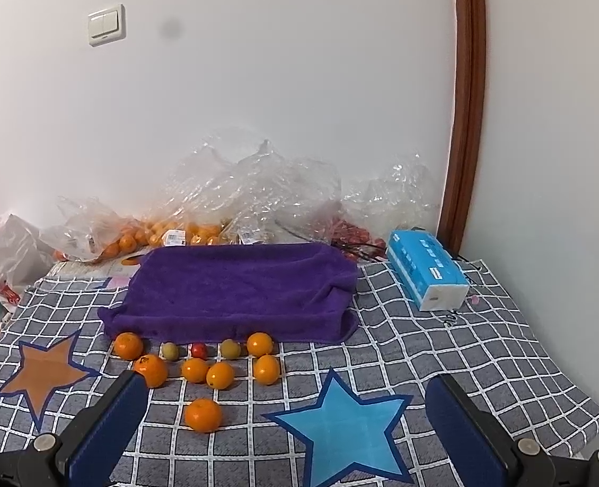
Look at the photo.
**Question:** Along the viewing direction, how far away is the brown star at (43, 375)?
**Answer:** ~338 millimetres

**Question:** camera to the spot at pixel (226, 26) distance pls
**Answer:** ~561 millimetres

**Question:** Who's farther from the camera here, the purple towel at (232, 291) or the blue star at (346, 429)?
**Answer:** The purple towel

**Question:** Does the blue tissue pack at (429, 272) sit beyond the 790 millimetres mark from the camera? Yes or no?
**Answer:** No

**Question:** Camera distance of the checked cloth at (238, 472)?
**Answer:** ~265 millimetres

